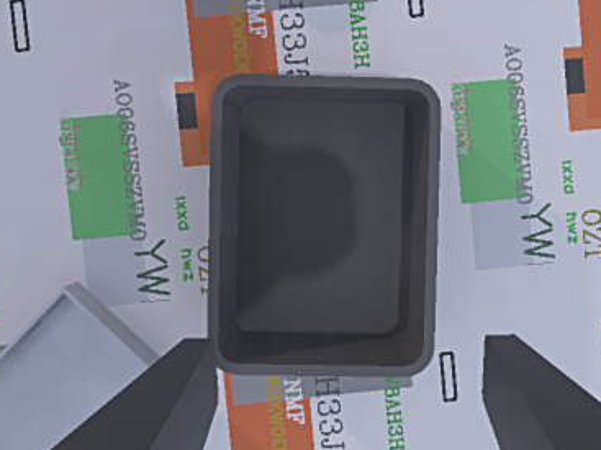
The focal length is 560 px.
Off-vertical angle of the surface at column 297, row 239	90 deg
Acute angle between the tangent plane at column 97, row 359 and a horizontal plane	0 deg
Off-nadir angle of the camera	5 deg
